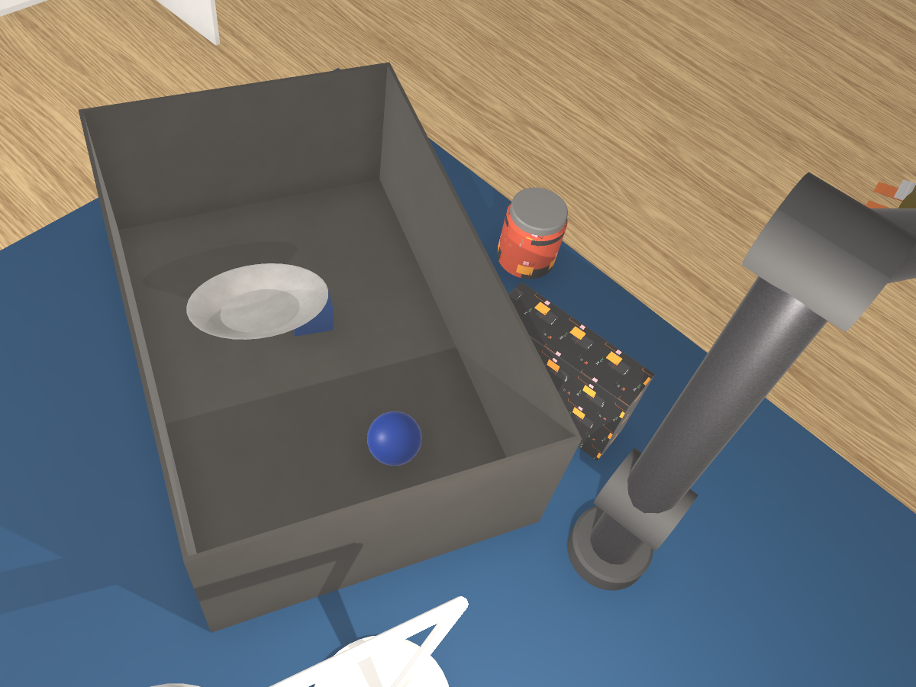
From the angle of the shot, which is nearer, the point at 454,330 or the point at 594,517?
the point at 594,517

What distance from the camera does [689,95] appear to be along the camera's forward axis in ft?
8.429

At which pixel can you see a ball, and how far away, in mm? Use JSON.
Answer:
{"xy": [394, 438], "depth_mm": 1038}

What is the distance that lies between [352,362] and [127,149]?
0.400 m

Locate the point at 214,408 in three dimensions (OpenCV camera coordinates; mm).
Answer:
(-307, 81, 1100)

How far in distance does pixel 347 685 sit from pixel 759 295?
1.962 ft

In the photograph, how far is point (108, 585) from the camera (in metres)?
0.966

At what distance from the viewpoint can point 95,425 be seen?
42.15 inches

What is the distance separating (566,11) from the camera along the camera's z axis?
2726 mm

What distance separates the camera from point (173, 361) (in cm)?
113.0

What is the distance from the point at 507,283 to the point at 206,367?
441mm

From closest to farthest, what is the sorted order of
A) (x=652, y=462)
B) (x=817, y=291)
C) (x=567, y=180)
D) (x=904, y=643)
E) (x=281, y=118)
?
(x=817, y=291) < (x=652, y=462) < (x=904, y=643) < (x=281, y=118) < (x=567, y=180)

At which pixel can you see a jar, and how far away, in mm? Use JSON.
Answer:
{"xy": [532, 233], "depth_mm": 1200}

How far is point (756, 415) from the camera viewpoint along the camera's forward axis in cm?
120.0

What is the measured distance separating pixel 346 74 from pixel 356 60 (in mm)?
1389

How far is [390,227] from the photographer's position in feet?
4.272

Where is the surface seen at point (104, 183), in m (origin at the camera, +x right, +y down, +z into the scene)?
(-0.470, -0.213, 1.161)

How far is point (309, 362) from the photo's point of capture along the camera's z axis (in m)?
1.154

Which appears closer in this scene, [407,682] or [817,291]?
[817,291]
